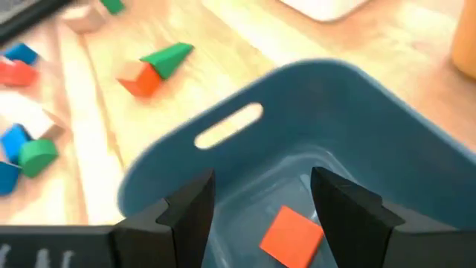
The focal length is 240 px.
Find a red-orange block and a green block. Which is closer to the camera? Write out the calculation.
Red-orange block: at (293, 237), depth ~ 14.5 cm
Green block: at (39, 152), depth ~ 26.6 cm
Depths: 14.5 < 26.6
Closer to the camera: red-orange block
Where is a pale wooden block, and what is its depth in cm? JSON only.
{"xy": [82, 17], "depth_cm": 39.2}
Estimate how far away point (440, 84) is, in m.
0.186
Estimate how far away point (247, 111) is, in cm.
23.0
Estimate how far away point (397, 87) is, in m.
0.196
